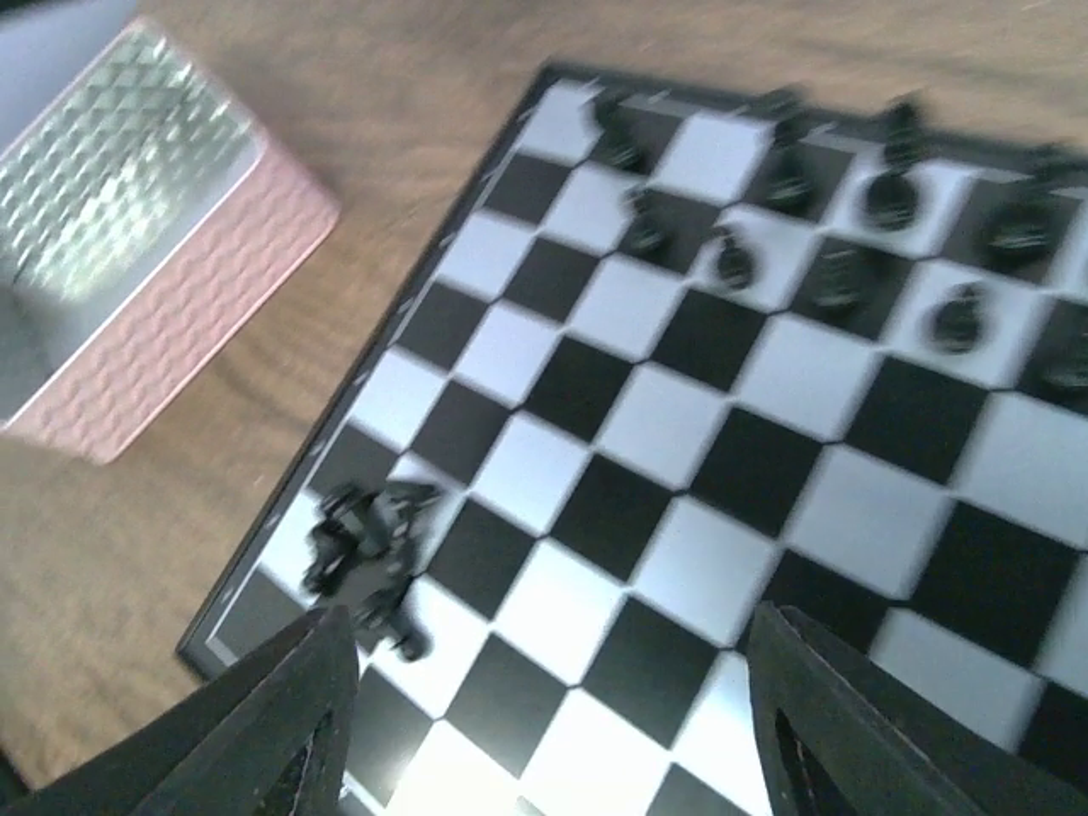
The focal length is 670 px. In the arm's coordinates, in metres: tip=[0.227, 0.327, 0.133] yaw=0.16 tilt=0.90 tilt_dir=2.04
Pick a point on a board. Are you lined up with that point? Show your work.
Board: pixel (663, 449)
Spot straight below the gripper: (681, 667)
Offset right in the image ≈ -0.001 m
Offset up in the image ≈ 0.063 m
Image right, in the arm's axes = (cos(yaw), sin(yaw)) = (cos(0.16), sin(0.16)) = (0.987, 0.159)
Image up, in the arm's axes = (-sin(yaw), cos(yaw)) = (-0.159, 0.987)
Move = offset right × image right + offset up × image up = -0.001 × (0.987, 0.159) + 0.063 × (-0.159, 0.987) = (-0.011, 0.062) m
Goal = tip + move = (0.227, 0.327) + (-0.011, 0.062) = (0.216, 0.389) m
Length of the move = √((-0.011)² + 0.062²) = 0.063 m
Lined up (within 0.02 m)? 0.063 ≥ 0.02, so no
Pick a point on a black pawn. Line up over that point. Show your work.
Black pawn: pixel (957, 322)
Spot straight below the gripper: (681, 667)
Offset right in the image ≈ 0.083 m
Offset up in the image ≈ 0.085 m
Image right, in the arm's axes = (cos(yaw), sin(yaw)) = (cos(0.16), sin(0.16)) = (0.987, 0.159)
Image up, in the arm's axes = (-sin(yaw), cos(yaw)) = (-0.159, 0.987)
Move = offset right × image right + offset up × image up = 0.083 × (0.987, 0.159) + 0.085 × (-0.159, 0.987) = (0.068, 0.097) m
Goal = tip + move = (0.227, 0.327) + (0.068, 0.097) = (0.295, 0.424) m
Length of the move = √(0.068² + 0.097²) = 0.118 m
Lined up to begin with (within 0.02 m)? 0.118 ≥ 0.02, so no
